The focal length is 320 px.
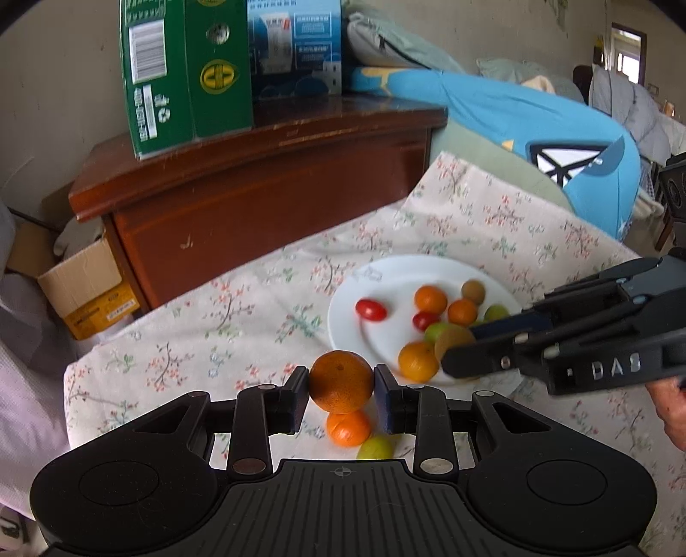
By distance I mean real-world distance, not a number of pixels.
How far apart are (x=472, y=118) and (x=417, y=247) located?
21.3cm

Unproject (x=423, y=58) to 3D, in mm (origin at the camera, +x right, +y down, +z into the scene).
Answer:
(134, -401, 419)

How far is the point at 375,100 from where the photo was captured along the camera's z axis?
1.408 ft

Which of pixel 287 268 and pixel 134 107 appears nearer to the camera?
pixel 134 107

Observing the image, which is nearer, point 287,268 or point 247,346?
point 247,346

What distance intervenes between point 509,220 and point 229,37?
1.331 feet

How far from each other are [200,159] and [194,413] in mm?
240

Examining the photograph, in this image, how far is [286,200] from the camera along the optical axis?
34.9 cm

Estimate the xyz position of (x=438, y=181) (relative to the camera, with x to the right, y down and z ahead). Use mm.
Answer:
(139, -169, 436)

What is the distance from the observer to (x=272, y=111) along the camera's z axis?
358 millimetres

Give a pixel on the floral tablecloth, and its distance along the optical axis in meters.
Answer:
(240, 317), 0.318 meters

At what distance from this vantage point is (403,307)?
0.323m

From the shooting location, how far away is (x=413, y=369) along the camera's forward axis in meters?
0.245

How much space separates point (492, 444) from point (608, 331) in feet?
0.247

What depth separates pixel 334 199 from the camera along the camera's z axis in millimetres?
395

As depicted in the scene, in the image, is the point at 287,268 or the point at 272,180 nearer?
the point at 272,180

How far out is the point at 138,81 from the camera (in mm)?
176

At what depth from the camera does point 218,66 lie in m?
0.207
